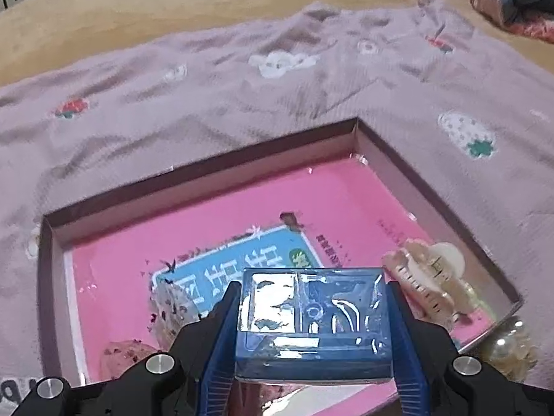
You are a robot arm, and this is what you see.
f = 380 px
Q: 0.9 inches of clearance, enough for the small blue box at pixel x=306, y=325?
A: Nope.
